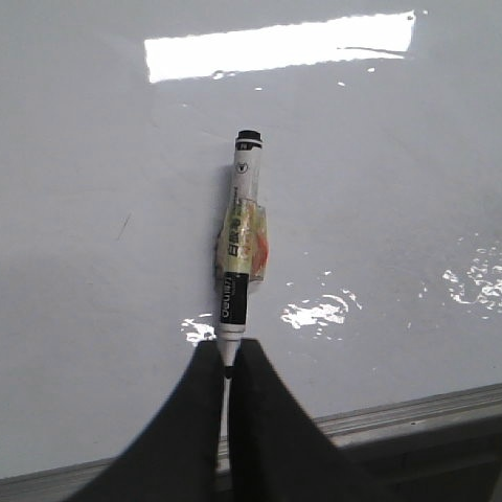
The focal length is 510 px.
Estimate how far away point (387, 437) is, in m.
0.302
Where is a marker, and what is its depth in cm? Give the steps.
Position in the image: (240, 222)
Opposite edges: (225, 253), (252, 254)
Span in the image = sqrt((252 - 225)^2 + (254 - 253)^2) = 27 px
Real span: about 1.4 cm
Distance from the camera = focal length * real span / span in the image = 510 * 1.4 / 27 = 26.4 cm
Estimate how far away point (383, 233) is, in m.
0.325
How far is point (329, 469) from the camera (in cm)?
6.8
